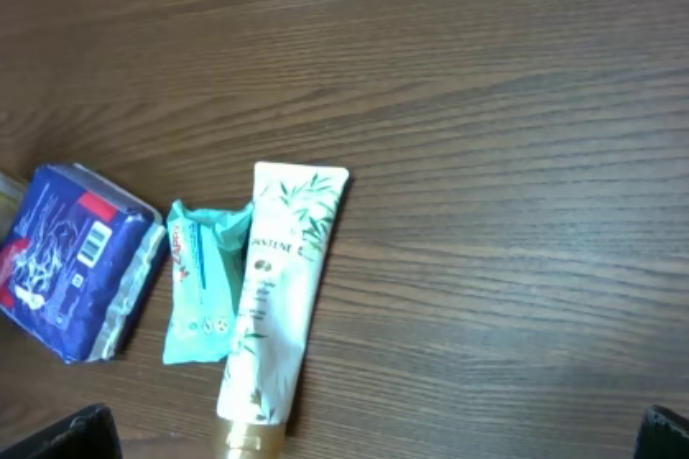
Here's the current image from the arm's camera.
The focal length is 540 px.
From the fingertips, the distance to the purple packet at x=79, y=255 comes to 15.2 inches.
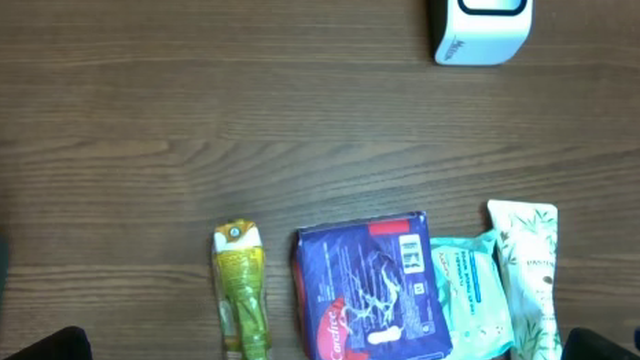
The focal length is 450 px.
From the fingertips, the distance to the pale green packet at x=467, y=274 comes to 14.1 inches.
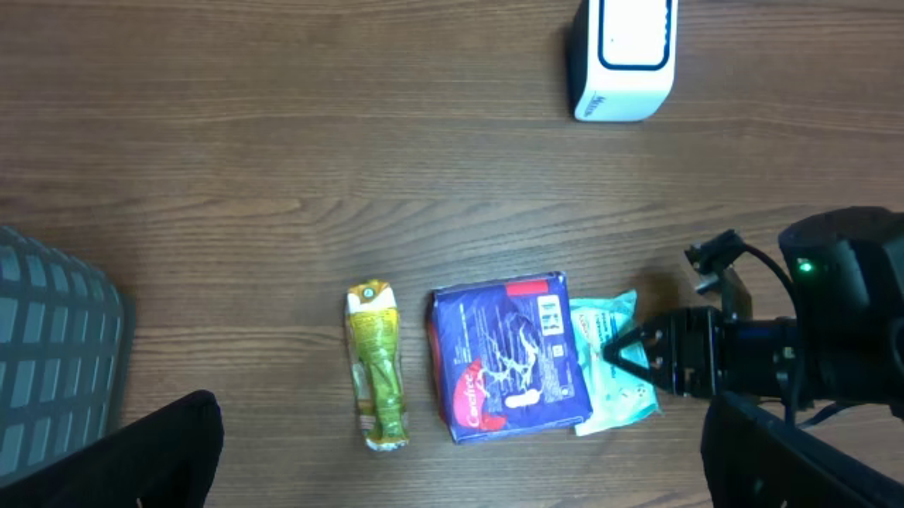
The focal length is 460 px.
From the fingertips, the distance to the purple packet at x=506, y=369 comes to 11.5 inches.
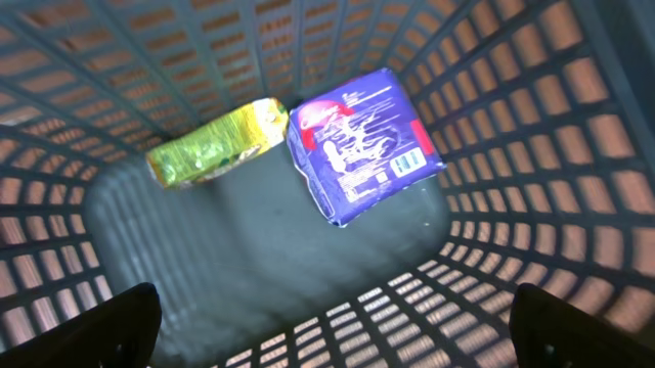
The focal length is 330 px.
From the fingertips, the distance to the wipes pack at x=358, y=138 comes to 9.4 inches.
